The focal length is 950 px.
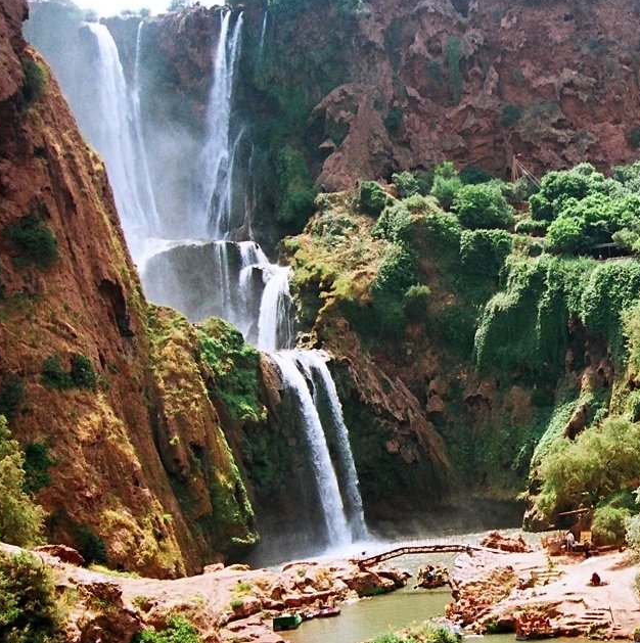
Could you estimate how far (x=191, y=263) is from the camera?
2258 inches

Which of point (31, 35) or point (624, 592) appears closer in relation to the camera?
point (624, 592)

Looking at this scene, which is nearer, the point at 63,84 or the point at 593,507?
the point at 593,507

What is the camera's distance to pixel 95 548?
29715 mm

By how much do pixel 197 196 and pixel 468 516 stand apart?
106 feet

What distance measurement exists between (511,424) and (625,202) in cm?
1483

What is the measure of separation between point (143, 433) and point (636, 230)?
102ft

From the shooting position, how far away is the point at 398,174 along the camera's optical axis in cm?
6452

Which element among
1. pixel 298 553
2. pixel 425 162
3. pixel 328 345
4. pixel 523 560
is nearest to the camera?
pixel 523 560

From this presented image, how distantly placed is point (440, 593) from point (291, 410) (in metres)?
16.4

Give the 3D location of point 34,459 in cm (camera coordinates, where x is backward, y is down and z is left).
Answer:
(-2977, 433, 894)

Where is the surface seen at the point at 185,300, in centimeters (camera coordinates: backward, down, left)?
(-5759, -127, 808)

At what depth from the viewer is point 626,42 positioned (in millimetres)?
69316

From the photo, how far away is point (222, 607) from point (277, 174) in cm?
4277

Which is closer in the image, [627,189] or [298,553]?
[298,553]

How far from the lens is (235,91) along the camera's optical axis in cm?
7152

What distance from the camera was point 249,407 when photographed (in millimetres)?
44570

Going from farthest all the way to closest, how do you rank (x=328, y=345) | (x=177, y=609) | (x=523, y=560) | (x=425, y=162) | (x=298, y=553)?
(x=425, y=162), (x=328, y=345), (x=298, y=553), (x=523, y=560), (x=177, y=609)

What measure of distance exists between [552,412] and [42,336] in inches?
1149

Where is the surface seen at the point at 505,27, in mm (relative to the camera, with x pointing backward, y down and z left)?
(-69483, -21192, -13401)

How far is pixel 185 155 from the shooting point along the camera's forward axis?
7109 centimetres

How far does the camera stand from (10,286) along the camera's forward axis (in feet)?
109

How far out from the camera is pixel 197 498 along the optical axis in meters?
38.1
